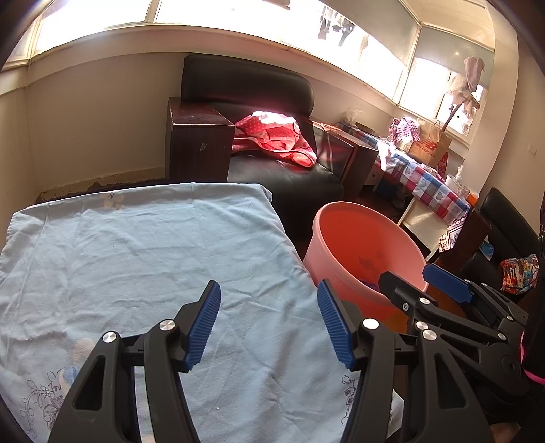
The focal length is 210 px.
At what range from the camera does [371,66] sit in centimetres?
131.6

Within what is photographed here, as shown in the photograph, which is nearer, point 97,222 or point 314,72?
point 97,222

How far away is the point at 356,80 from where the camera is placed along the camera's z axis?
129.2cm

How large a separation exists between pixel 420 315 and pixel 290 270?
0.618 feet

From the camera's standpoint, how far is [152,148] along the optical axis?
1050mm

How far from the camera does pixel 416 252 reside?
32.2cm

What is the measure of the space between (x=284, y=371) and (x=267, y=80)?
1222 mm

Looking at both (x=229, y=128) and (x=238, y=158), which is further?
(x=238, y=158)

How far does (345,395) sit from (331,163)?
96.1cm

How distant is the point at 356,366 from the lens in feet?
0.202

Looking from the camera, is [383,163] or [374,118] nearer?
[383,163]

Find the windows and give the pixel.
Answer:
(218, 10)

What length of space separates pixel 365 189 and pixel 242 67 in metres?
1.542

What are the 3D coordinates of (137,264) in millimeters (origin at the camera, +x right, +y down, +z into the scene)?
(-165, 41, 221)

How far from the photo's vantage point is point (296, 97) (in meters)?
1.054

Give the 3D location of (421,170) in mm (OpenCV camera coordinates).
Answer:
(1033, -415, 1127)

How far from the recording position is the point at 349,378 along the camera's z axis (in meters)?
0.166

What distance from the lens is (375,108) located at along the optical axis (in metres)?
1.650
